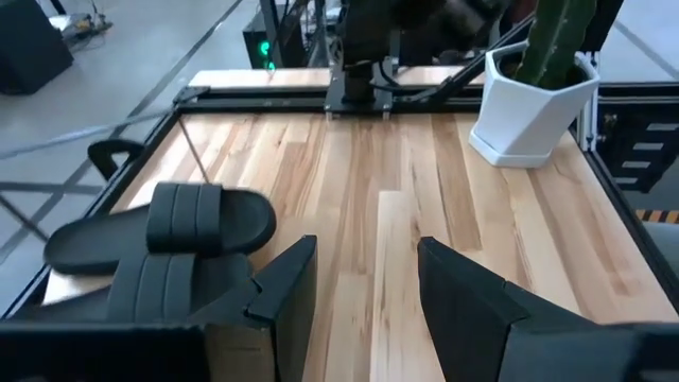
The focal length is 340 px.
Depth reading at the spot at pixel x=323, y=72, in cm?

It's roughly 78.9 centimetres from the lens.

Estimate, in the real 3D scene, the distance from the spot at pixel x=323, y=72 to the black slides at x=159, y=239. [cm]

Looks like 56.7 centimetres.

How far is the spot at pixel x=626, y=55 from the spot at pixel x=474, y=309, in cm?

roughly 315.1 centimetres

Is the spot at pixel x=319, y=124 further away from the camera than the black slides at x=159, y=239? (yes/no)

yes

Estimate depth: the spot at pixel x=626, y=55. [cm]

234.9 centimetres.

I'm checking: the spot at pixel x=343, y=315 further than 30 centimetres from the camera? (yes/no)

yes

